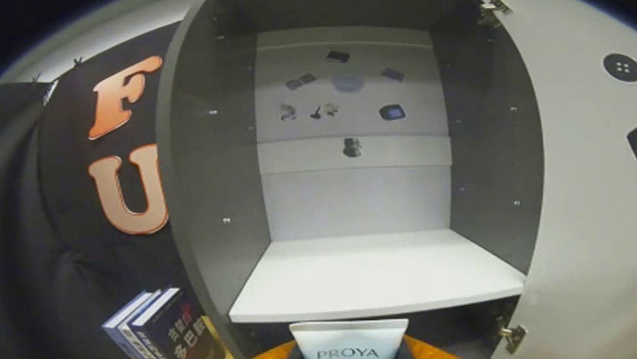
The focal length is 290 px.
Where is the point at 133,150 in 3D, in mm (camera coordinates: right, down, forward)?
(-575, -142, 778)

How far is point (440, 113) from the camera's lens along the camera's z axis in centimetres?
55.8

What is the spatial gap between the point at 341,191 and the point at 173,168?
381 millimetres

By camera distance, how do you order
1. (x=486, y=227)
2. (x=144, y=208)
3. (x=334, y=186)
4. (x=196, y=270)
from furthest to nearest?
1. (x=144, y=208)
2. (x=334, y=186)
3. (x=486, y=227)
4. (x=196, y=270)

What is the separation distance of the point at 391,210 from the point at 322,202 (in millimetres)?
143

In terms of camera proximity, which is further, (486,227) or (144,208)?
(144,208)

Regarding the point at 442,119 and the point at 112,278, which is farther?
the point at 112,278

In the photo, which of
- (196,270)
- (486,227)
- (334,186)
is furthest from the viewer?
(334,186)

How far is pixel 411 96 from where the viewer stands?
1.845 feet

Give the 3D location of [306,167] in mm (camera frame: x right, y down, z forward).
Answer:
(-23, -29, 574)

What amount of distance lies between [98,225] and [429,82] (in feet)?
3.567

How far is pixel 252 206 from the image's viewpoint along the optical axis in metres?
0.483

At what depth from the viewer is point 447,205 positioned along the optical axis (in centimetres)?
57.4

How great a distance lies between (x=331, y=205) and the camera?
1.901 feet

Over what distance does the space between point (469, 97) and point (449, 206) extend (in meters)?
0.274

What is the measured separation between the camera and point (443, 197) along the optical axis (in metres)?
0.572

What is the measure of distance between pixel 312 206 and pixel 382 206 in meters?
0.142

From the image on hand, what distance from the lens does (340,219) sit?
1.909 feet

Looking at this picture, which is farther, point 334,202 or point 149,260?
point 149,260

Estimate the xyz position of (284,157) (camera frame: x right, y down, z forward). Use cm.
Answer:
(-6.6, -5.2, 57.4)

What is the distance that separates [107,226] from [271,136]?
70.7 centimetres

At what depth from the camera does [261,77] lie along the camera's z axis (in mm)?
573

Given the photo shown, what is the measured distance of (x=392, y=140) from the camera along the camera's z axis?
564 millimetres
